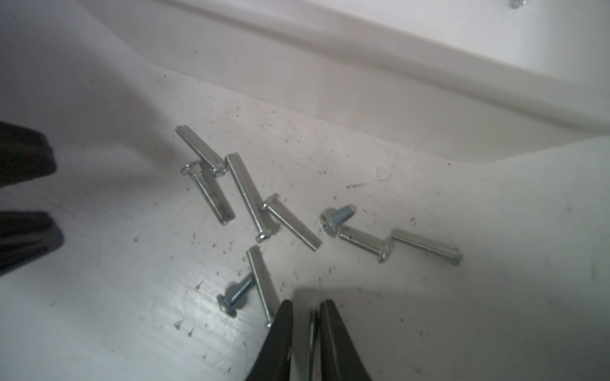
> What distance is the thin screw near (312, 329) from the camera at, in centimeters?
Around 9.8 centimeters.
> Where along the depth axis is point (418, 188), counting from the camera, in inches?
Around 4.4 inches.
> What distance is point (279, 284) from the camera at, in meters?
Roughly 0.101 meters.
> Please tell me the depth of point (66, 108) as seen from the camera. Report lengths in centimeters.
Estimated at 11.1 centimeters.
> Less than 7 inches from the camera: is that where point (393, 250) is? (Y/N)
Y
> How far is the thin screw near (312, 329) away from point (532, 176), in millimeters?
My estimate is 138 millimeters.
